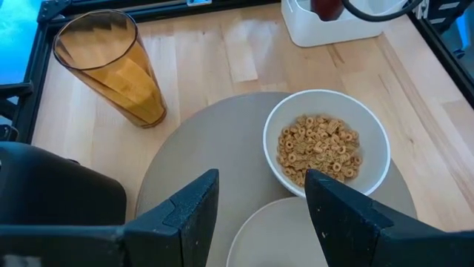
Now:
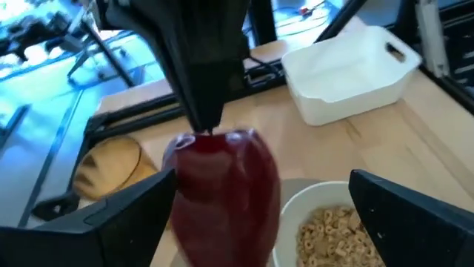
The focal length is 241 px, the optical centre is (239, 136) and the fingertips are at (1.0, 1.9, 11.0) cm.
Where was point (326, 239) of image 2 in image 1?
[306, 140]
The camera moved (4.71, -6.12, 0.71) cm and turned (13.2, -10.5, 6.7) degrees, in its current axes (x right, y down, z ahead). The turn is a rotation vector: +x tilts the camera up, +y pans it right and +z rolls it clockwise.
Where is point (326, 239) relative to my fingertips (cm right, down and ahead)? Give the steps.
Match in image 1: (306, 140)
Lens distortion: small
Corrected for the turn = (306, 140) rotated by (-13.2, 10.5, -6.7) degrees = (363, 188)
Shift in y = 188 - 239 = -51 px
Pixels from centre = 188 - 136 = 52 px
Depth = (focal length * move down - pixels from centre * move ahead) / shift = (241 * (-6.12) - 52 * 0.71) / (-51) = (-1474.92 - 36.92) / (-51) = -1511.84 / (-51) = 29.6 cm
Right of the camera ≈ 10.9 cm
Down from the camera ≈ 12.9 cm
Offset = (right, down, depth) - fingertips = (10.9, 12.9, 29.6) - (1.0, 1.9, 11.0) = (9.9, 11.0, 18.6) cm
Would the fingertips close on that exact spot? no
